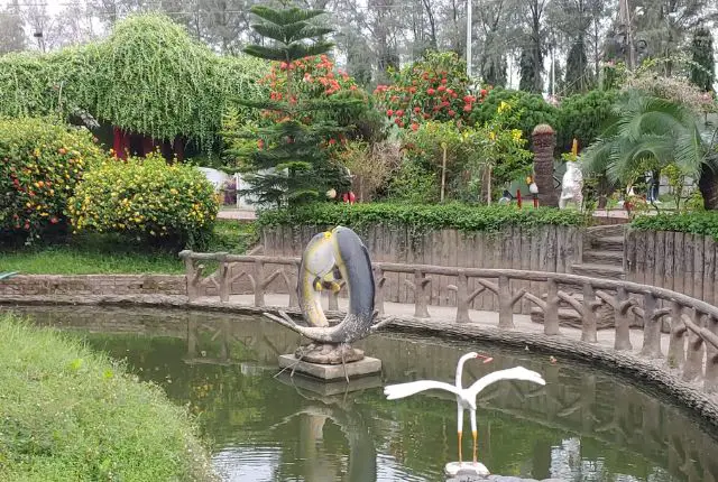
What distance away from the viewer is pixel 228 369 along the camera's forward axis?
389 inches

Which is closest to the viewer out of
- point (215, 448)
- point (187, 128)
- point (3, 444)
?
point (3, 444)

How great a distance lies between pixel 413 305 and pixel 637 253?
3.68 meters

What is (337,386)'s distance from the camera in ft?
29.0

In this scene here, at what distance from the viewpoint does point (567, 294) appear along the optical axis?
35.5 feet

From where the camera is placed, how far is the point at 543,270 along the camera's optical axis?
40.4 feet

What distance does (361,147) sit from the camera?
16.2 metres

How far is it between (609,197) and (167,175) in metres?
8.09

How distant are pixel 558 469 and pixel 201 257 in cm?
904

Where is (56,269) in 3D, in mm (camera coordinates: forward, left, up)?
(15477, 5740, -543)

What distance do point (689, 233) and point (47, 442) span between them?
815 centimetres

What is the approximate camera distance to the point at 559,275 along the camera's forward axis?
10.6m

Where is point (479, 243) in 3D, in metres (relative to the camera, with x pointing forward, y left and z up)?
(12.94, -1.91, -0.04)

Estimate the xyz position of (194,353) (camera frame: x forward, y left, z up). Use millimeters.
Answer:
(10773, 2172, -1490)

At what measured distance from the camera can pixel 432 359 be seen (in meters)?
10.2

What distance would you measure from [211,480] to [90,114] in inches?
708

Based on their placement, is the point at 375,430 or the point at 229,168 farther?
the point at 229,168

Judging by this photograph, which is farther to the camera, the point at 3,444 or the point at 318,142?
the point at 318,142

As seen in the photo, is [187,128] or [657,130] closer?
[657,130]

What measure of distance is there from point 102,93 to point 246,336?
445 inches

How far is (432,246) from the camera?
13.4 metres

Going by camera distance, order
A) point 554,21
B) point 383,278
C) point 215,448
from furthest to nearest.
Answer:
point 554,21 > point 383,278 > point 215,448

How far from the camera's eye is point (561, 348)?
10.2 metres
